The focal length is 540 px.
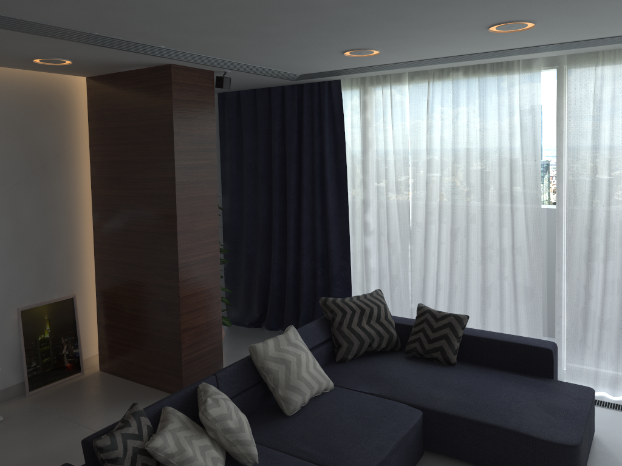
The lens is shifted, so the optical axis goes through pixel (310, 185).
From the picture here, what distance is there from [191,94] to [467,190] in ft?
7.87

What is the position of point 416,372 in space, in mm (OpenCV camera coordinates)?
(726, 1287, 3675)

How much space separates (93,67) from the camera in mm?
4061

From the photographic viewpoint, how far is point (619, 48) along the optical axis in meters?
3.76

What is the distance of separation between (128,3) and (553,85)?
3.28m

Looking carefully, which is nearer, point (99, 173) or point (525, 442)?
point (525, 442)

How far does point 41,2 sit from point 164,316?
2.58 m

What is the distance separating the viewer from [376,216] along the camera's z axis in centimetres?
505

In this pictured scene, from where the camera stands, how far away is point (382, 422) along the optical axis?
3.08 meters

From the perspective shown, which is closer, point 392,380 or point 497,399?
point 497,399

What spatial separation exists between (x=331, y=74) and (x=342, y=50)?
104cm

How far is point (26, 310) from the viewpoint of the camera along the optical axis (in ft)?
14.0

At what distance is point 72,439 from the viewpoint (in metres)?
3.56

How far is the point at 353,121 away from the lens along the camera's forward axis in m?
5.10

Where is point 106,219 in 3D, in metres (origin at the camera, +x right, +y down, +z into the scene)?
(-1.72, 0.29, 4.52)

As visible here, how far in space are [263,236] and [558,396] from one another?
3.19m

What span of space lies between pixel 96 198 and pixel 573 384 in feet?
12.8

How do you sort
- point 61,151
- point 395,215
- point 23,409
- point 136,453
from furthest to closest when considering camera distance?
point 395,215, point 61,151, point 23,409, point 136,453

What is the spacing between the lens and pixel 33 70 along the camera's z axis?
4.14m

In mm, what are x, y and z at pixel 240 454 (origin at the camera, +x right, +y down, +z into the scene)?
(-343, 1317, 2625)

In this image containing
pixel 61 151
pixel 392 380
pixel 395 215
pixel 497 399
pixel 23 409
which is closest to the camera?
pixel 497 399

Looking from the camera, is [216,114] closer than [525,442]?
No

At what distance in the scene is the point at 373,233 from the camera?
5087 mm
